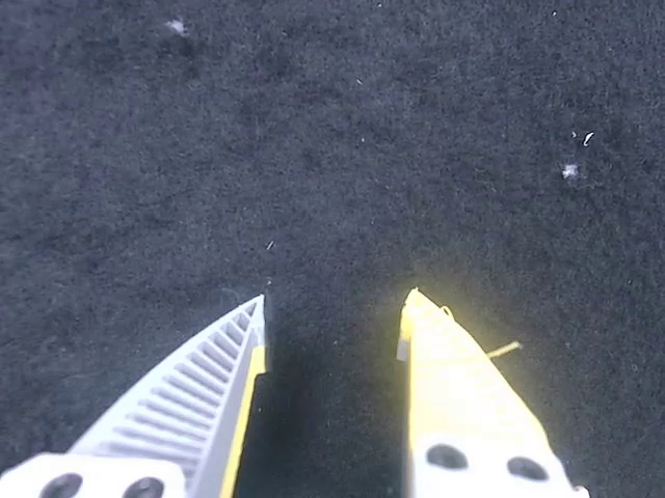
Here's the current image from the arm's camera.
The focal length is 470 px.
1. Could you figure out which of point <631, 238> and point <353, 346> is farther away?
point <631, 238>
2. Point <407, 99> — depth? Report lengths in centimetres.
16.7
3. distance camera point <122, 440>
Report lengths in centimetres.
7.9
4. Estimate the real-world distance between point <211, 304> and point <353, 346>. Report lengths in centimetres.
4.8
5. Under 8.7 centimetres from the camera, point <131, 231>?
No
